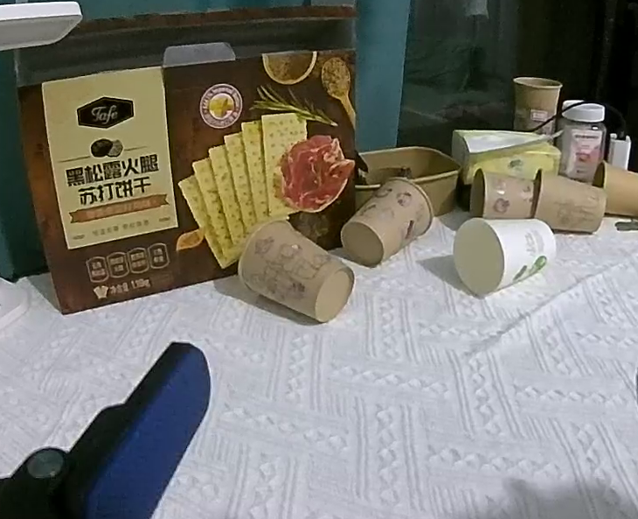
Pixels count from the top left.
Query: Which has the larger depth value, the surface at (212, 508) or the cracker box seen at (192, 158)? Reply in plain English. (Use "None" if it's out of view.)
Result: Probably the cracker box seen at (192, 158).
